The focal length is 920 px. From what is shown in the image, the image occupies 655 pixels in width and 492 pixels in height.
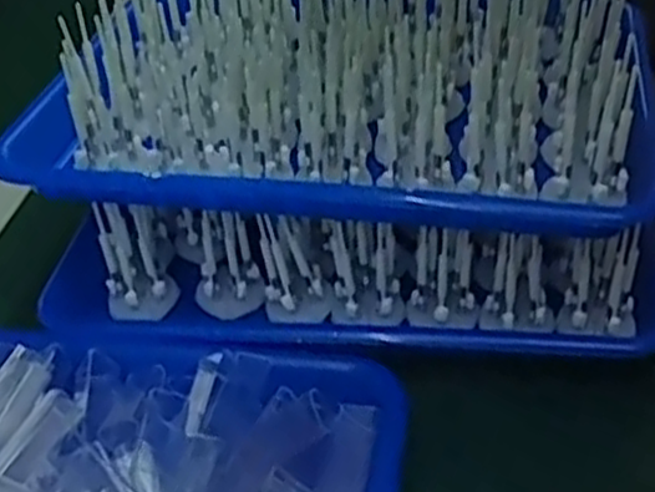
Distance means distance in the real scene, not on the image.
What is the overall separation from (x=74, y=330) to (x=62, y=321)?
0.043 feet

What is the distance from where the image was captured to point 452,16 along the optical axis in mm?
547

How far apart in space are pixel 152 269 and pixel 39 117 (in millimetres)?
103

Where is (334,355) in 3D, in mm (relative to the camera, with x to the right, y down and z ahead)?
(3, 53, 445)

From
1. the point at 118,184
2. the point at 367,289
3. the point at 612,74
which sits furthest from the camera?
the point at 367,289

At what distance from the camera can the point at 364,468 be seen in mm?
394

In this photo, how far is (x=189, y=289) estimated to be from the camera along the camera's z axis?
1.724 feet

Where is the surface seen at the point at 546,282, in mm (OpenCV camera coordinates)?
(121, 20, 509)

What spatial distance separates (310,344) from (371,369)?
0.115 ft

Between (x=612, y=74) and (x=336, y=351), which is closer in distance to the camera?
(x=612, y=74)

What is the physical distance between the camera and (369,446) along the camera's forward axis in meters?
0.40

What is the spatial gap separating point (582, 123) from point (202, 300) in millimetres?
221

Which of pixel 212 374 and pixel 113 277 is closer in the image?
pixel 212 374

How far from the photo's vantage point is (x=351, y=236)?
48.8 centimetres

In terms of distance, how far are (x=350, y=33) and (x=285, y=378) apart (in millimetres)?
207

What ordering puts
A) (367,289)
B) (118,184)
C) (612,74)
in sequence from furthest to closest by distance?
(367,289), (118,184), (612,74)

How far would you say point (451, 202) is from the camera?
411 millimetres

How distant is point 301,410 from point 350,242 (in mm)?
110

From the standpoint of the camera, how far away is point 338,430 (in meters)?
0.41

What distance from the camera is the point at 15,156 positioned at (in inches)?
18.16

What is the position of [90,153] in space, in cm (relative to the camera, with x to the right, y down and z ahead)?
(-12.0, -4.7, 46.3)

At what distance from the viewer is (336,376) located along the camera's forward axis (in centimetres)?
43.3
